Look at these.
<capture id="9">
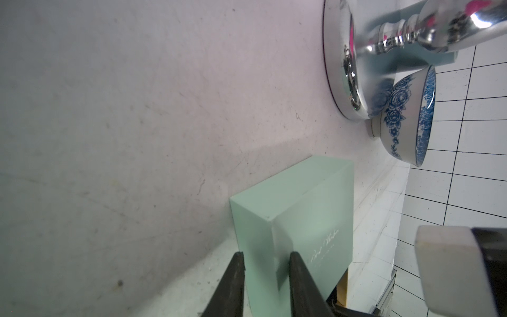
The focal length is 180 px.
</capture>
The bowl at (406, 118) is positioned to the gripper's right.
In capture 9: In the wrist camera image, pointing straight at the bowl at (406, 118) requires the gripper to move up.
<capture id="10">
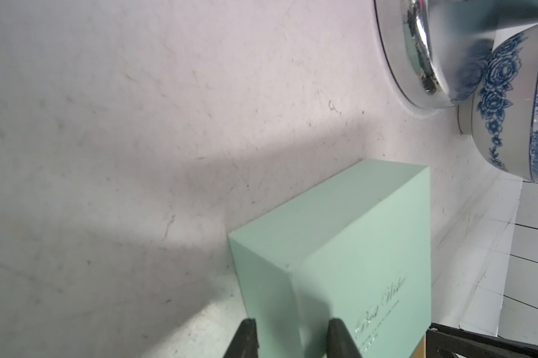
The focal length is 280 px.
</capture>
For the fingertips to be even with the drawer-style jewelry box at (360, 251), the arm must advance 0.6 inches.
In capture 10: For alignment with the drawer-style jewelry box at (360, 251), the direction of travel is right.
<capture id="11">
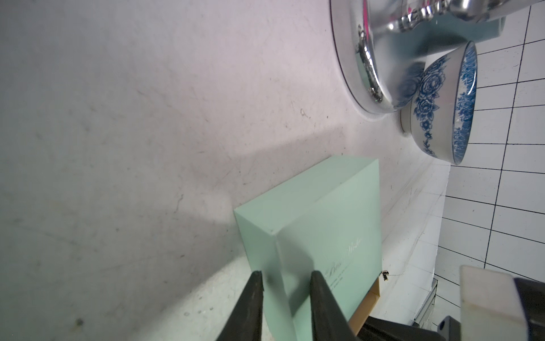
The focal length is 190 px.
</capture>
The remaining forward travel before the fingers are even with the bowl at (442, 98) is 5.0 inches.
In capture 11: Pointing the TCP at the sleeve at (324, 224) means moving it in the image up.
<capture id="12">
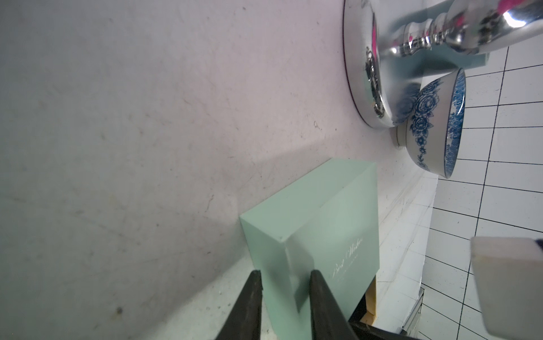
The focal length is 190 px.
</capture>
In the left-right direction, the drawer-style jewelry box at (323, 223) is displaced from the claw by 0.9 inches right.
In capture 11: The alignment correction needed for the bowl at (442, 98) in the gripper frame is 6.2 inches right and 2.5 inches up.
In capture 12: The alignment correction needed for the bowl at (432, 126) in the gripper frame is 6.5 inches right and 1.4 inches up.
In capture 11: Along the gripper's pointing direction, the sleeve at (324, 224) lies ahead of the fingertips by 0.5 inches.
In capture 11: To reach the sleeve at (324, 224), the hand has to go right.
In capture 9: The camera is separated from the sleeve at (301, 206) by 3.7 inches.
